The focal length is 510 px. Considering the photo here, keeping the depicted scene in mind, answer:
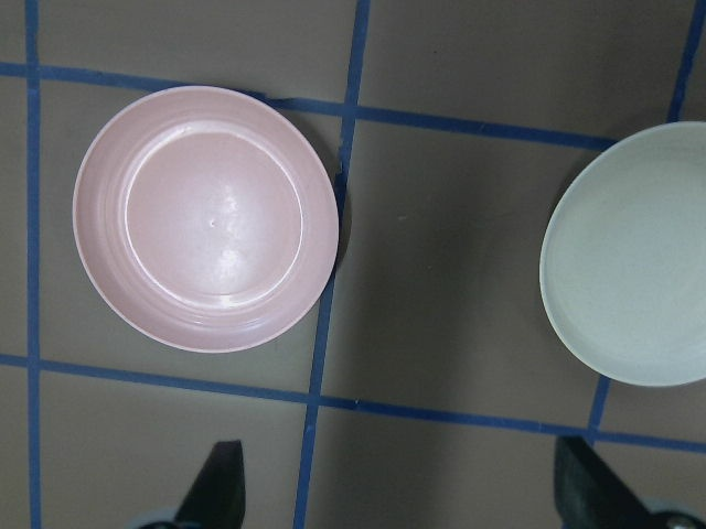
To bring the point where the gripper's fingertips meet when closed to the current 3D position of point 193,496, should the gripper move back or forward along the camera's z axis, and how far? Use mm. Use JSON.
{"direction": "back", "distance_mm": 43}

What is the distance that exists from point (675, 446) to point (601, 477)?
1.353 feet

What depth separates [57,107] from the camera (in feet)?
1.301

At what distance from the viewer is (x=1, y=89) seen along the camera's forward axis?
0.394 m

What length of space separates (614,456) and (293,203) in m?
0.359

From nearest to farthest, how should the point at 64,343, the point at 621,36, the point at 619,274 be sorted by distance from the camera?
the point at 621,36, the point at 619,274, the point at 64,343

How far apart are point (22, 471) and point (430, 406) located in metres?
0.380

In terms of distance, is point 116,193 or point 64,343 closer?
point 116,193

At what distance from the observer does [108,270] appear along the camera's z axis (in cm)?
41.2

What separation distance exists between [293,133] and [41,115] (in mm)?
201

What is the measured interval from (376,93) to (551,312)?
0.214m

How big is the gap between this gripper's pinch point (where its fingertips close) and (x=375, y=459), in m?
0.321

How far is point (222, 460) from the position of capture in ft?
0.440

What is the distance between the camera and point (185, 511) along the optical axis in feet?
0.370

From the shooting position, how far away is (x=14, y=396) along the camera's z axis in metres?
0.453

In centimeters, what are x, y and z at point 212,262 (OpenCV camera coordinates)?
(-11.8, -0.3, 42.0)

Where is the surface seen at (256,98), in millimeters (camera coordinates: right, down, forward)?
(-76, -129, 392)

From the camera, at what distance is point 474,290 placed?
1.385 ft

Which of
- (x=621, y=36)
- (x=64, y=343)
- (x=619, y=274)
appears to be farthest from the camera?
(x=64, y=343)

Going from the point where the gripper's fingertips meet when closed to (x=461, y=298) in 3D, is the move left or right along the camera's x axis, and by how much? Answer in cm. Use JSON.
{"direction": "right", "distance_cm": 7.5}

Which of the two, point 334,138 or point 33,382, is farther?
point 33,382

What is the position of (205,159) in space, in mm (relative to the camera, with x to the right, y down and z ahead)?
(-118, -84, 401)

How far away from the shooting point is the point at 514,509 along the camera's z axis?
1.535 ft

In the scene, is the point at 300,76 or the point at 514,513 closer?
the point at 300,76

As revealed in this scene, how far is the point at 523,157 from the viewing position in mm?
397

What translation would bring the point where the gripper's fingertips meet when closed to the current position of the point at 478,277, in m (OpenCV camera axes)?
(0.088, -0.049, 0.259)

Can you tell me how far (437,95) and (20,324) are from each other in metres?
0.396
